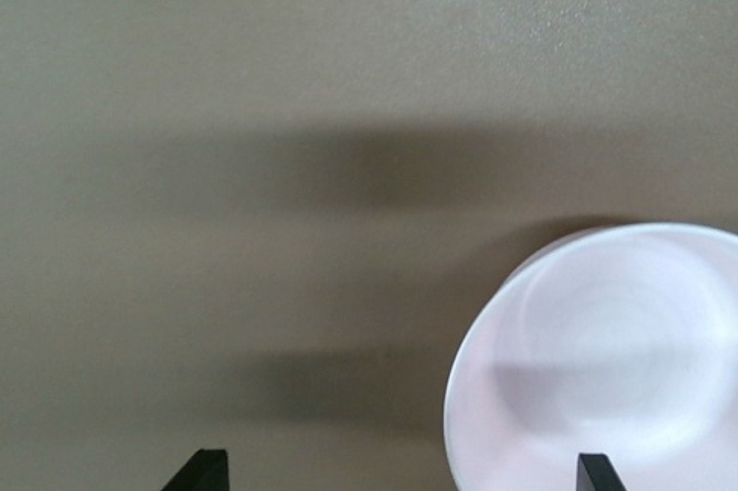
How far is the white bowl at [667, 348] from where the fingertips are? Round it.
approx. 4 inches
